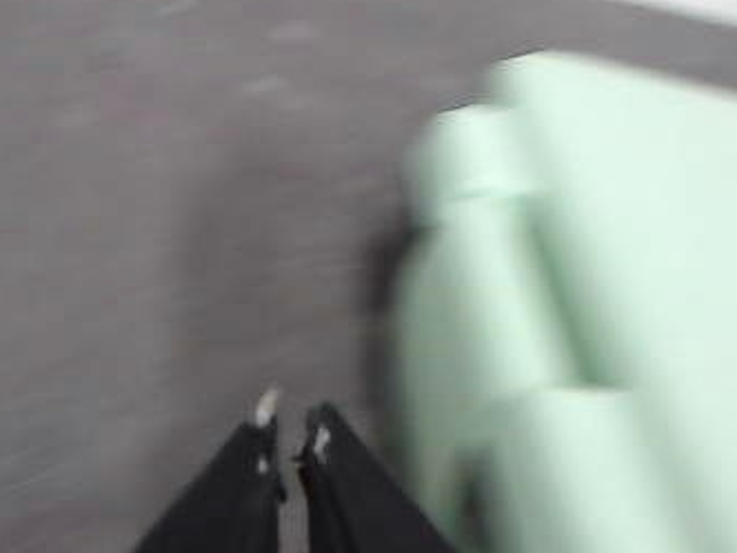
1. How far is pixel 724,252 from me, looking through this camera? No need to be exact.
Estimated at 11 in.
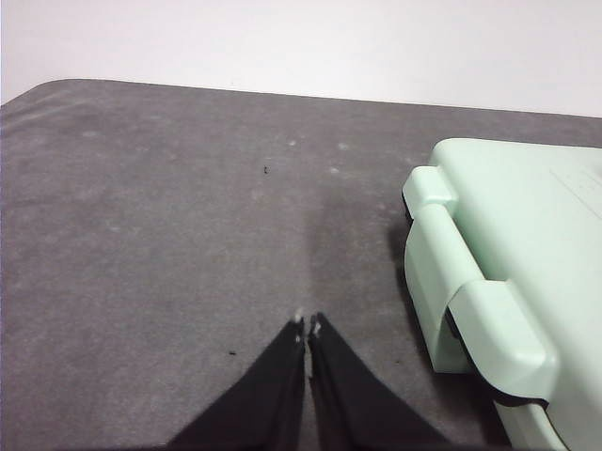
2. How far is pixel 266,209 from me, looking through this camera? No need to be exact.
Estimated at 15 in.
